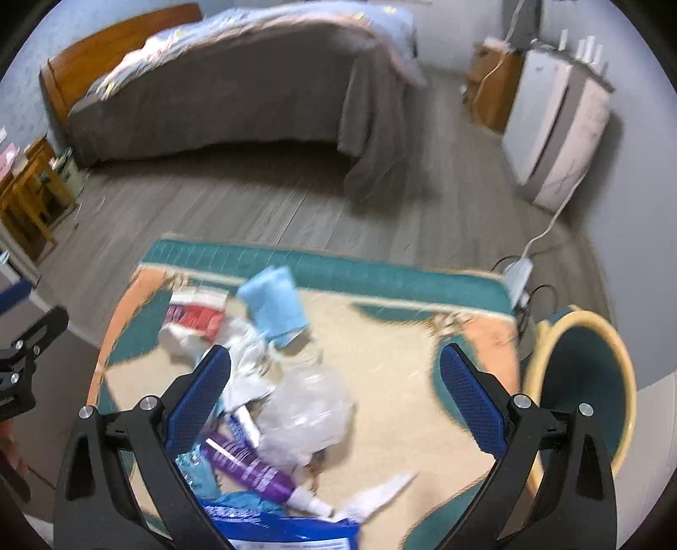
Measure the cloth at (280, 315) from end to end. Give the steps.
Real size ≈ 7.3 cm
Edge pixels: (258, 273), (293, 339)
Size in pixels = √((293 − 258)² + (339 − 273)²) = 75 px
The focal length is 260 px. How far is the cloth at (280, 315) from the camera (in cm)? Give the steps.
Depth = focal length × real size ÷ size in pixels = 260 × 7.3 ÷ 75 = 25.3 cm
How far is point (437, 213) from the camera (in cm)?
68.8
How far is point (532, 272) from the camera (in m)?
0.575
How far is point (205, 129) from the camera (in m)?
0.696
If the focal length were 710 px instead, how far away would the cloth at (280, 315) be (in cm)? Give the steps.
Depth = focal length × real size ÷ size in pixels = 710 × 7.3 ÷ 75 = 69.1 cm
